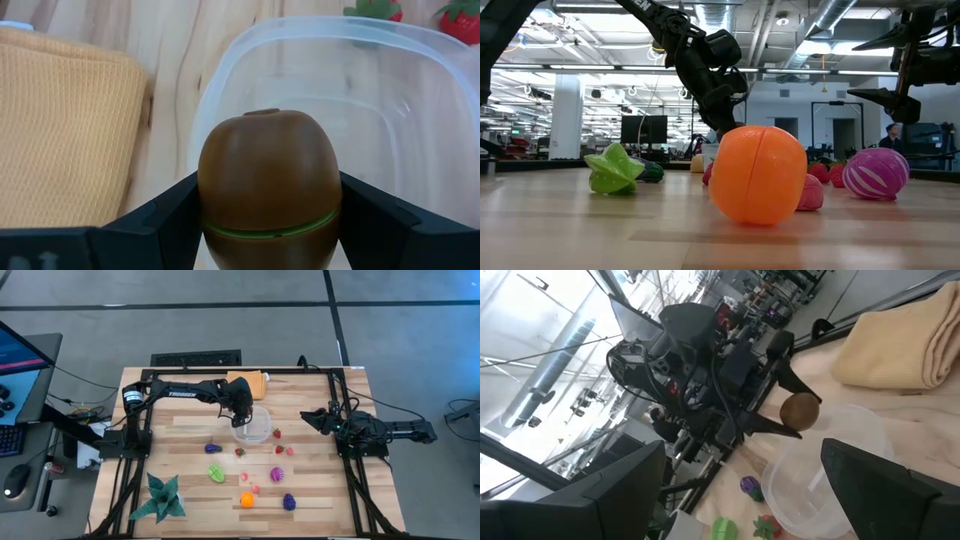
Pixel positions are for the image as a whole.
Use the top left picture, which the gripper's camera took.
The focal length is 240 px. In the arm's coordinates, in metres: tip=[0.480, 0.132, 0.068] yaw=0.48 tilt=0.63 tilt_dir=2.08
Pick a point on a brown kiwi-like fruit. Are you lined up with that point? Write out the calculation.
Brown kiwi-like fruit: pixel (267, 180)
Going straight down, the gripper lands at: (264, 179)
Error right in the image ≈ -0.001 m
Error up in the image ≈ -0.004 m
Image right, in the arm's axes = (cos(yaw), sin(yaw)) = (cos(0.48), sin(0.48)) = (0.887, 0.462)
Image up, in the arm's axes = (-sin(yaw), cos(yaw)) = (-0.462, 0.887)
Move = error right * image right + error up * image up = -0.001 * (0.887, 0.462) + (-0.004) * (-0.462, 0.887) = (0.001, -0.004) m
Target = tip + move = (0.480, 0.132) + (0.001, -0.004) = (0.481, 0.128) m
Length of the move = sqrt(0.001^2 + (-0.004)^2) = 0.004 m
Lined up (within 0.02 m)? 0.004 < 0.02, so yes
